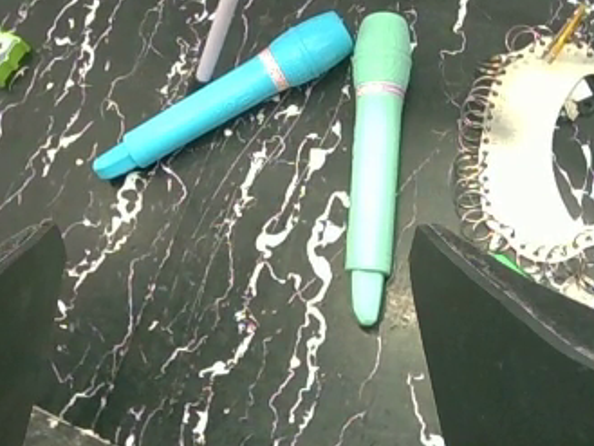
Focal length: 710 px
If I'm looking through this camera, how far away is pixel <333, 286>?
approx. 0.529 m

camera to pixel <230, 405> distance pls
approx. 0.520 m

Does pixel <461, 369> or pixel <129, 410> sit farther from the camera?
pixel <129, 410>

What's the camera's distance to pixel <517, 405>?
approx. 0.098 m

